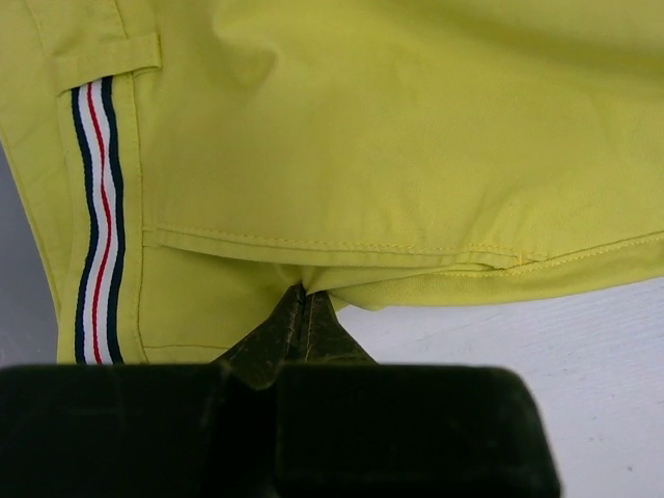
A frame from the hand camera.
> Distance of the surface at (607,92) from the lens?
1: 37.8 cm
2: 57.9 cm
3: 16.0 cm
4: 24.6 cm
3: 16.0 cm
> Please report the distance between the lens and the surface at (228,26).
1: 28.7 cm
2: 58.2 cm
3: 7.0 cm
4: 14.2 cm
4: 14.2 cm
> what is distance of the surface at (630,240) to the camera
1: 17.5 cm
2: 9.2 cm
1: 17.5 cm
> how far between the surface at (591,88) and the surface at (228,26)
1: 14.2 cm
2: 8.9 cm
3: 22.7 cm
1: 14.2 cm
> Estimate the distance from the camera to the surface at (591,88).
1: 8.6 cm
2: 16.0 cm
2: 16.0 cm
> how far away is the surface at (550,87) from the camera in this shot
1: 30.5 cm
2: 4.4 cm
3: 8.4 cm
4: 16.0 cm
4: 16.0 cm
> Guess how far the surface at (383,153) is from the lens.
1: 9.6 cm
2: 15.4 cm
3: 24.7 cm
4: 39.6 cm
2: 15.4 cm
